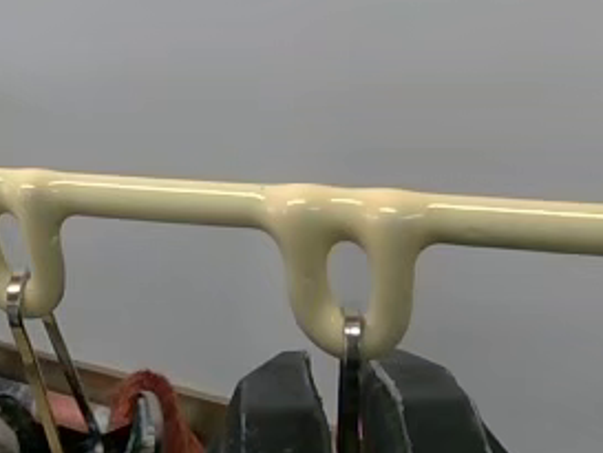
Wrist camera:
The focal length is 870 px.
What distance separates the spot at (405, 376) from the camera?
The spot at (405, 376) sits 8.6 cm from the camera.
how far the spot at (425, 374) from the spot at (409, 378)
The Euclidean distance from the spot at (425, 374) to the spot at (409, 378) measures 0.2 cm.
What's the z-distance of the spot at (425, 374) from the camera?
Measured from the camera, the spot at (425, 374) is 8.7 cm away.
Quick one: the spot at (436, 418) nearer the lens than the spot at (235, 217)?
yes
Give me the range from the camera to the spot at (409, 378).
The range from the camera to the spot at (409, 378) is 8.6 cm.
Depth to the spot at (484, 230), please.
The camera's distance to the spot at (484, 230) comes out to 9.8 cm.
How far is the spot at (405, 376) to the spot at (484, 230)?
The distance separating the spot at (405, 376) and the spot at (484, 230) is roughly 2.1 cm.
